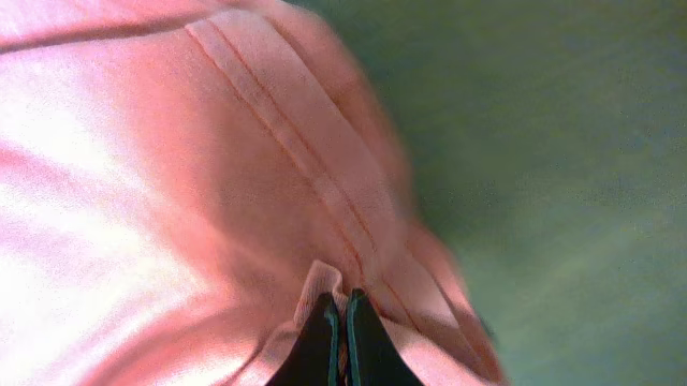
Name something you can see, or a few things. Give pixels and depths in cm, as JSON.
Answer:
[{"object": "stitched hem", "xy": [290, 139], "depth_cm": 12.1}]

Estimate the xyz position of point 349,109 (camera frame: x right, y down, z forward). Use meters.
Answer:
(0.003, -0.029, 0.124)

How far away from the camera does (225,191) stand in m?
0.120

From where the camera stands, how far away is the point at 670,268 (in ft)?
0.428

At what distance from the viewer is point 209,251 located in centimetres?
12.0

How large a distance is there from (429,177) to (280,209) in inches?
2.15

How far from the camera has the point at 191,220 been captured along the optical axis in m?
0.121

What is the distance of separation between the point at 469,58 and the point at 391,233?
68 mm

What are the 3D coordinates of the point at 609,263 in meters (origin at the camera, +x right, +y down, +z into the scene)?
(0.101, 0.027, 0.130)

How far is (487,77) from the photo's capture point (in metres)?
0.124

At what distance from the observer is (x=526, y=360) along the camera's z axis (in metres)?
0.133

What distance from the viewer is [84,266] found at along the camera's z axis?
0.121 meters

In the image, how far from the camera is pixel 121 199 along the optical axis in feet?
0.390

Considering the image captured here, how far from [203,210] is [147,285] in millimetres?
33

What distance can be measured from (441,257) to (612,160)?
0.238 ft
